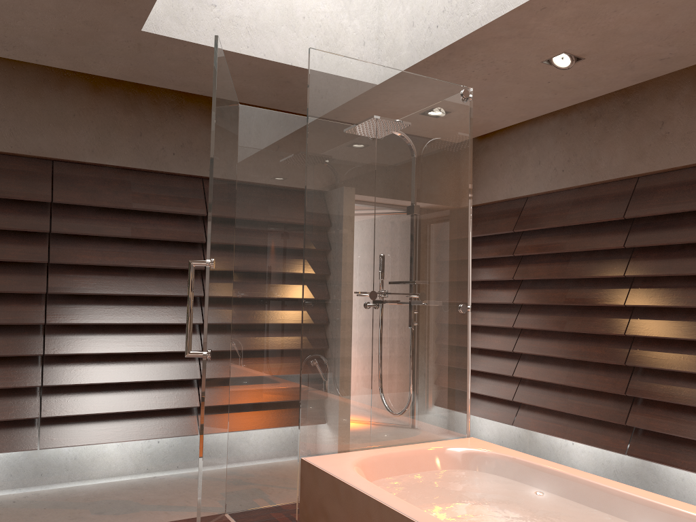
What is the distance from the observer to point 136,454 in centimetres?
409

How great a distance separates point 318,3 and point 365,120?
1.36m

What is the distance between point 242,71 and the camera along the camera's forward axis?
143 inches

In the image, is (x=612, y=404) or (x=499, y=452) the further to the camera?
(x=612, y=404)

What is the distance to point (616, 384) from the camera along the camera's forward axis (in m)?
3.93

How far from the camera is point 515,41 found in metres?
3.14

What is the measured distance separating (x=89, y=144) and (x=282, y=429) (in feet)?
7.33

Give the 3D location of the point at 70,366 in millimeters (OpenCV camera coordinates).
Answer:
(-1755, 664, 3809)

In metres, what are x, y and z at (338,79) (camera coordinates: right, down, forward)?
(-0.04, -0.79, 2.61)

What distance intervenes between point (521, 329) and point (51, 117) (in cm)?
370

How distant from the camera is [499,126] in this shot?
463cm

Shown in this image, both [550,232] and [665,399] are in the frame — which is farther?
[550,232]

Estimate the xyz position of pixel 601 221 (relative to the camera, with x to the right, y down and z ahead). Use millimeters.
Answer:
(1766, -272, 4194)

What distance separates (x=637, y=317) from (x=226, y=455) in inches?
105

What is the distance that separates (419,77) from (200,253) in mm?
2140

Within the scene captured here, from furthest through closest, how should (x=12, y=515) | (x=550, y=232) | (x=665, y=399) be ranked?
(x=550, y=232), (x=665, y=399), (x=12, y=515)

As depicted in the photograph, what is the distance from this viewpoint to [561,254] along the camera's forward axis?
4.47 m

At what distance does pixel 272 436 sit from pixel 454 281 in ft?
4.41

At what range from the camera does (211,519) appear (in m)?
2.65

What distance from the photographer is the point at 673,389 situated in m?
3.62

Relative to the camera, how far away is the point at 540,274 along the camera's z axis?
4.52 meters

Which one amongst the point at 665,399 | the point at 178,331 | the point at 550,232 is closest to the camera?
the point at 665,399

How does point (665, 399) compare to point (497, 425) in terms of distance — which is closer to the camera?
point (665, 399)
